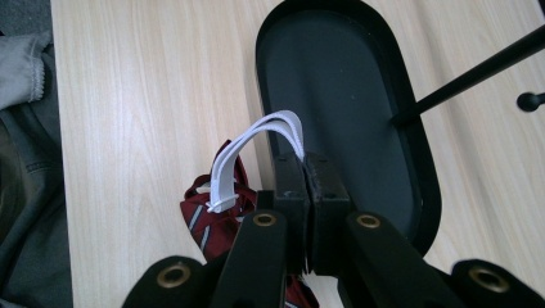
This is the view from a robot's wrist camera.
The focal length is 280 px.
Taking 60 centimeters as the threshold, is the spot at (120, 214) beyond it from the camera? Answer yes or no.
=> no
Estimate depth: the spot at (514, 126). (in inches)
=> 13.0 inches
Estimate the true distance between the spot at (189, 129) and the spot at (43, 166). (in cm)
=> 20.4 centimeters
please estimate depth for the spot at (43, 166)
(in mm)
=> 337 millimeters
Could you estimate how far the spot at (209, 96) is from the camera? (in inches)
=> 11.7 inches
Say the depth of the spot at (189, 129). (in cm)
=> 28.6 centimeters
